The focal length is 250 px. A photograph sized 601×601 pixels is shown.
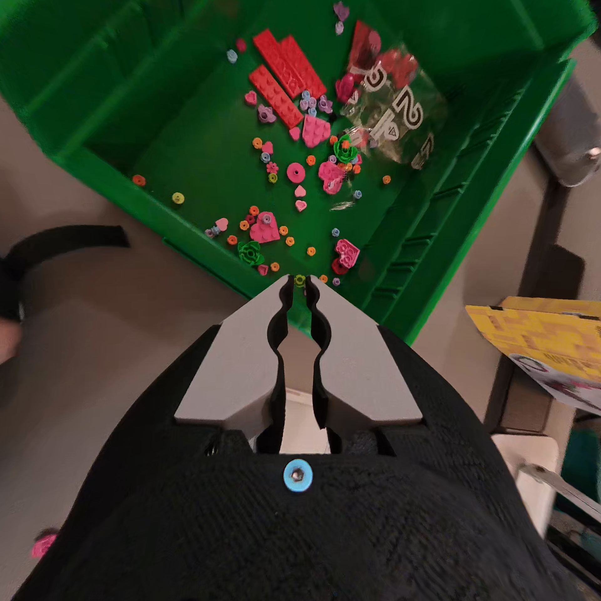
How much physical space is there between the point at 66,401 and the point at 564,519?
2427mm

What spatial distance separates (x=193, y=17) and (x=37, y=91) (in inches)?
3.87

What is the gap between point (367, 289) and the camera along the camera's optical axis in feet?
0.653

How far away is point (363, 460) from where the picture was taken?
0.052 m

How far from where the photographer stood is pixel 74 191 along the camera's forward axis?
0.171 metres

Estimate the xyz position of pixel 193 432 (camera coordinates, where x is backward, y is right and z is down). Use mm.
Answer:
(-62, -26, 32)

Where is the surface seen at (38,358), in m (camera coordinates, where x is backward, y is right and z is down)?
(-0.171, -0.178, 0.039)

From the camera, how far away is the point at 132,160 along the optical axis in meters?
0.174

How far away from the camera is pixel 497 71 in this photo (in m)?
0.221

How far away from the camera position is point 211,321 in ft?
0.677

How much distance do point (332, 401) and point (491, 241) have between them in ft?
1.099

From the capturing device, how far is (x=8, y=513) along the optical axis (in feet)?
0.563

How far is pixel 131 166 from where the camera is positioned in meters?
0.177

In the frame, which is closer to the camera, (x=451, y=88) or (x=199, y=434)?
(x=199, y=434)

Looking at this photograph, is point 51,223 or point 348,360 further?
point 51,223

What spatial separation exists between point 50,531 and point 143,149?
0.915 ft

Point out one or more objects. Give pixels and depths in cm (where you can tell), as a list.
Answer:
- green bin [97, 169]: 13.4 cm
- tiny yellow-green stud [299, 279]: 15.0 cm
- clear bag [390, 107]

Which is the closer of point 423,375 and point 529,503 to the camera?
point 423,375
